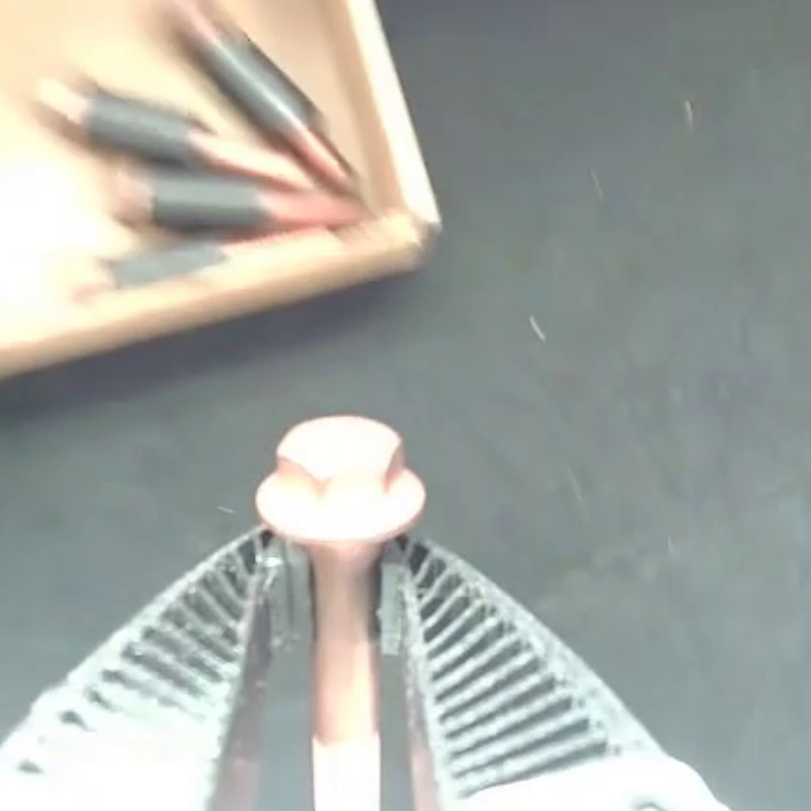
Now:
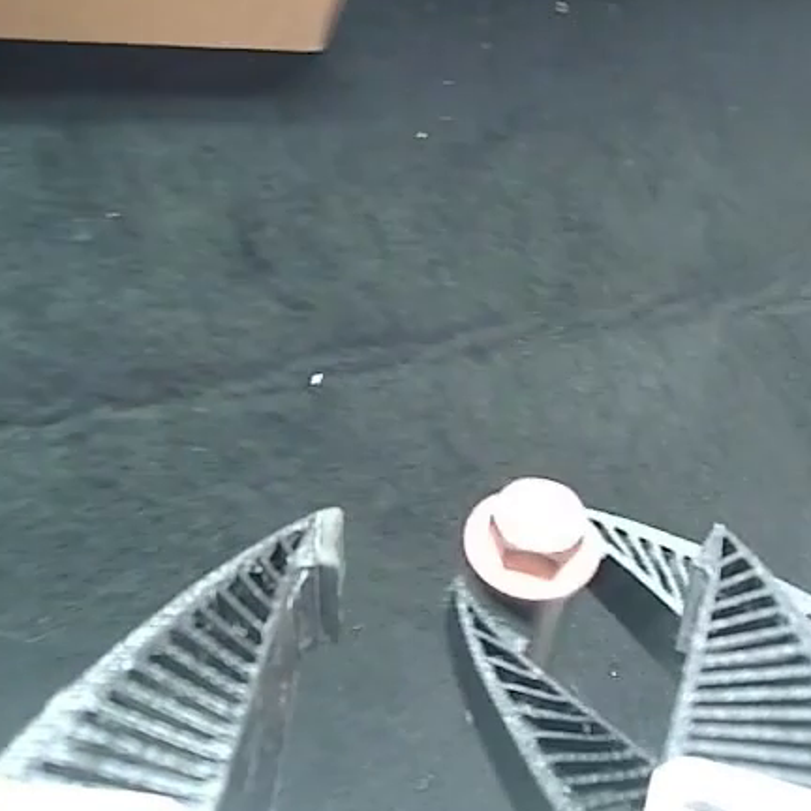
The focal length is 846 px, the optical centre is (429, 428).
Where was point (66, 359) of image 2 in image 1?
hidden
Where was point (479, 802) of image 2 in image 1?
out of view
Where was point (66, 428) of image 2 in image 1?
hidden
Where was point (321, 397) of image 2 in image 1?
hidden
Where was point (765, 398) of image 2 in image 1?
out of view
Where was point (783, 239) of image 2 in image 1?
out of view
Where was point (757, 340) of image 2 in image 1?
out of view
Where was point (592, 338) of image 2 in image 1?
[752, 539]
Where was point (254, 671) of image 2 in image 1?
on the gripper
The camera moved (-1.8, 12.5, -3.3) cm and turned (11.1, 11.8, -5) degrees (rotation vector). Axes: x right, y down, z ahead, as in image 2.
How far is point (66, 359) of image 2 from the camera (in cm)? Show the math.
Same point in image 1: hidden, so can't triangulate
Estimated depth ~ 24.4 cm
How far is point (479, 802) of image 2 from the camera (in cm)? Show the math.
Same point in image 1: out of view, so can't triangulate
Estimated depth ~ 24.1 cm
